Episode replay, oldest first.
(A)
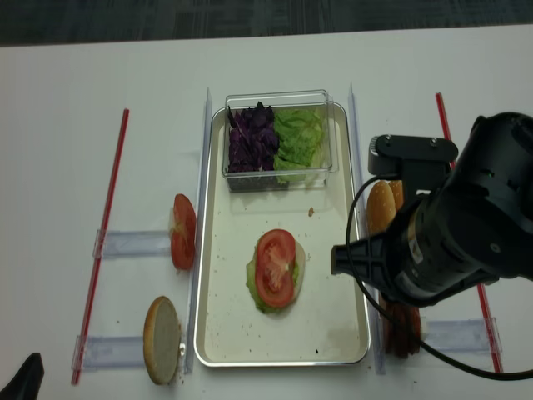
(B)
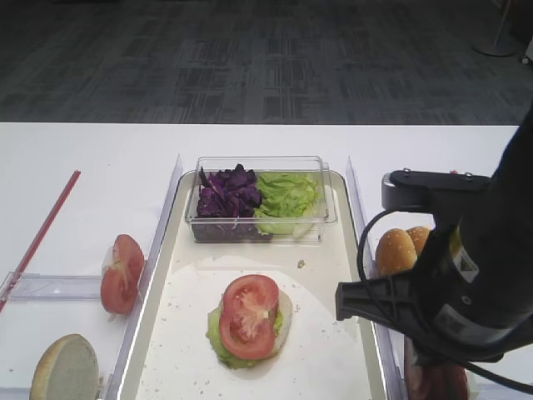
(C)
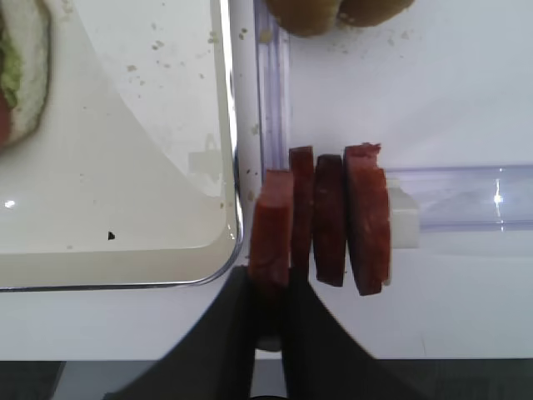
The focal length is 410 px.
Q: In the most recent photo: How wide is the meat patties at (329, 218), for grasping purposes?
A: 1.3 cm
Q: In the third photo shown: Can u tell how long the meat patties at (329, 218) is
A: 5.5 cm
